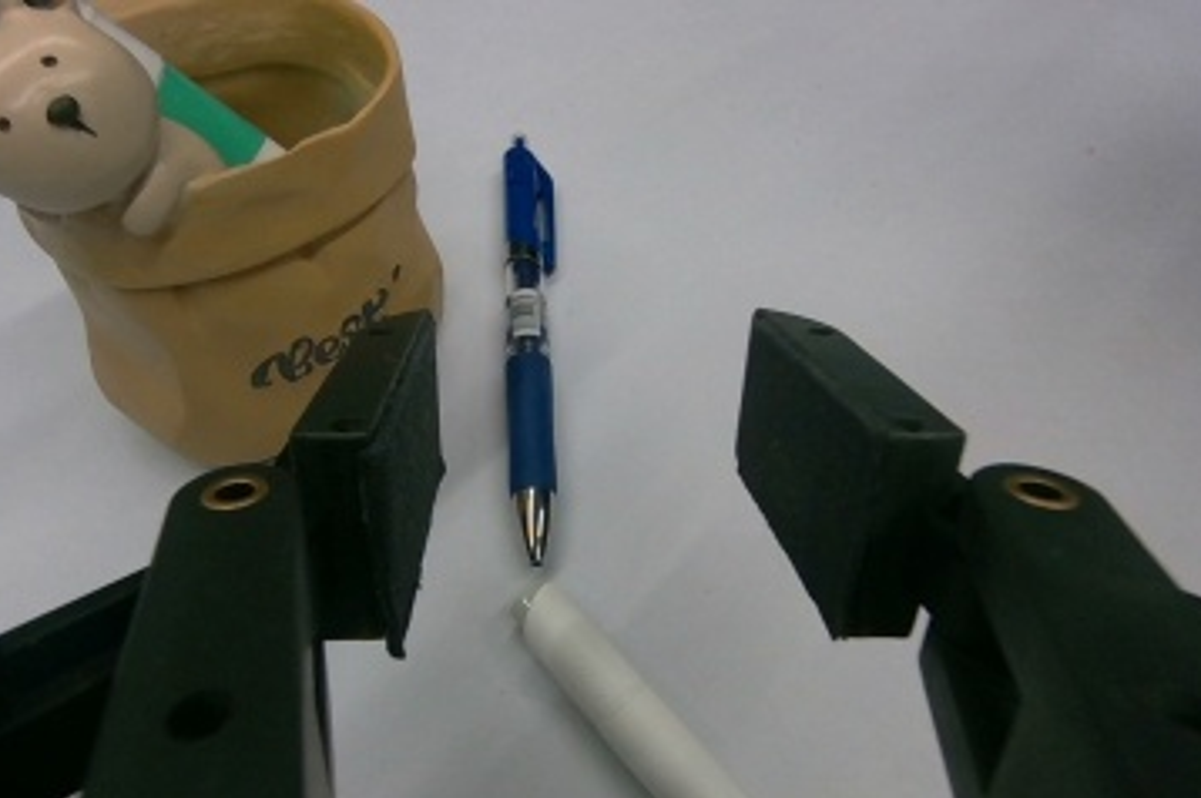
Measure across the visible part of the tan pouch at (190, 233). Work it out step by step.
Actual span ≈ 6.8 cm
Edge pixels: (56, 261), (415, 188)
Apparent span = sqrt((415 - 56)^2 + (261 - 188)^2) = 366 px
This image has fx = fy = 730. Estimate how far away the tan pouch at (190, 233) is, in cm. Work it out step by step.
Depth = focal length * actual span / apparent span = 730 * 6.8 / 366 = 13.6 cm
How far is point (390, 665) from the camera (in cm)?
15.1
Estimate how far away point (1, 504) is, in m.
0.173
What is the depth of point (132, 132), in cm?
10.6
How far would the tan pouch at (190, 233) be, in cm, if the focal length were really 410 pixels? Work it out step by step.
Depth = focal length * actual span / apparent span = 410 * 6.8 / 366 = 7.6 cm
